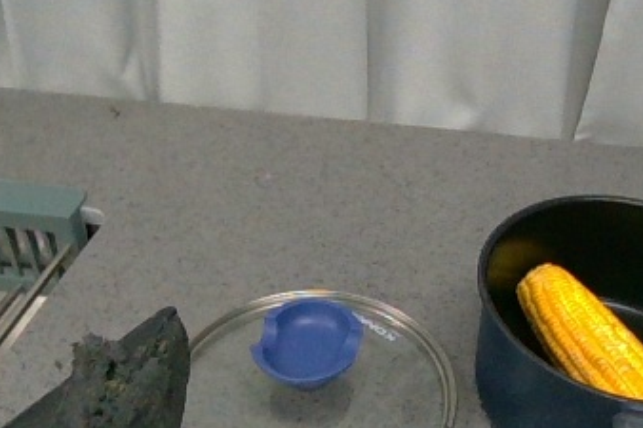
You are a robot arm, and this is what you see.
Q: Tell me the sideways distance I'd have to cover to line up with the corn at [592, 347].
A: right by 7.8 centimetres
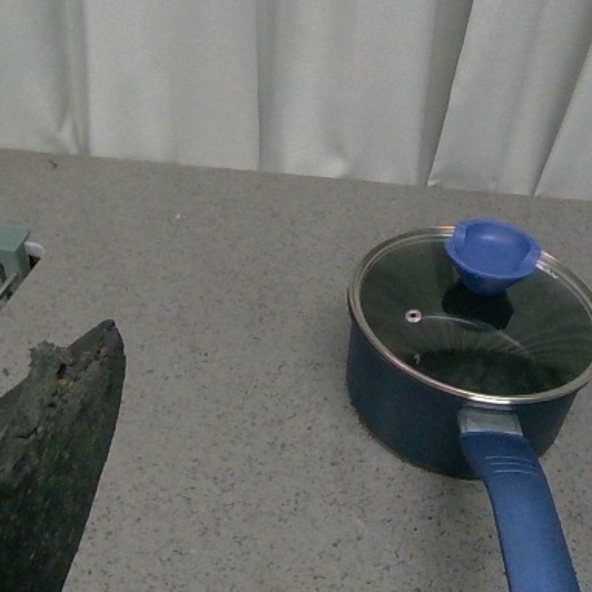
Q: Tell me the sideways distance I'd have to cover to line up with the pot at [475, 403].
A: right by 7.7 centimetres
